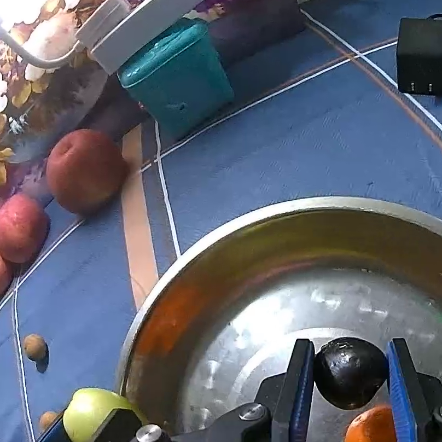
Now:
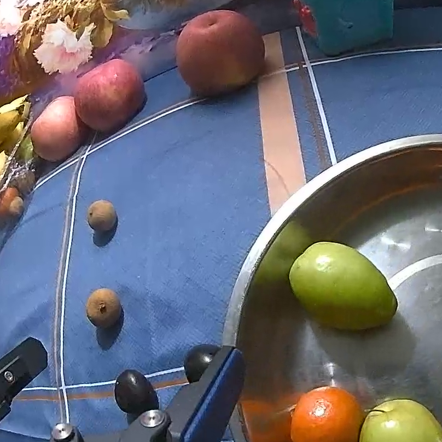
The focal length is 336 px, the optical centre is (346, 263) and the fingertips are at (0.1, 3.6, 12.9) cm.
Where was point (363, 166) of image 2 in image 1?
[184, 275]
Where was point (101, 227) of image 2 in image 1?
[36, 357]
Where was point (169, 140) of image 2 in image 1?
[67, 267]
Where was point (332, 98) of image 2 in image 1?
[178, 190]
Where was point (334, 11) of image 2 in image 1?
[160, 99]
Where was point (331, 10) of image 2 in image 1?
[157, 100]
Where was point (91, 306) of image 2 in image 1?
[42, 428]
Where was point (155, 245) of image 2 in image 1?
[76, 369]
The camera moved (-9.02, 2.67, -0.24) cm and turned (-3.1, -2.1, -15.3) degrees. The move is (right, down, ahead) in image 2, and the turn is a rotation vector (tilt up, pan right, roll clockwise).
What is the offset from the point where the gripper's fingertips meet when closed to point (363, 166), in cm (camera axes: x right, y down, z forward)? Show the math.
Match in image 1: (184, 275)
Lens distortion: too large to triangulate
Depth by eye: about 17.7 cm
Right of the camera = (x - centre x) * depth / focal length = (363 - 346) * 17.7 / 336 = 0.9 cm
Down from the camera = (y - centre y) * depth / focal length = (166 - 263) * 17.7 / 336 = -5.1 cm
From the fingertips = (right, down, depth) - fingertips = (0.9, -5.1, 17.7) - (0.1, 3.6, 12.9) = (0.8, -8.7, 4.8) cm
Would the fingertips close on that exact spot? no
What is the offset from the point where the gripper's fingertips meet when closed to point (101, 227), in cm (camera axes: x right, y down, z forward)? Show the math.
Match in image 1: (36, 357)
Lens distortion: too large to triangulate
Depth by eye: about 20.8 cm
Right of the camera: about -18.9 cm
Down from the camera: about -2.7 cm
From the fingertips = (right, down, depth) - fingertips = (-18.9, -2.7, 20.8) - (0.1, 3.6, 12.9) = (-19.0, -6.3, 7.9) cm
Would the fingertips close on that exact spot? no
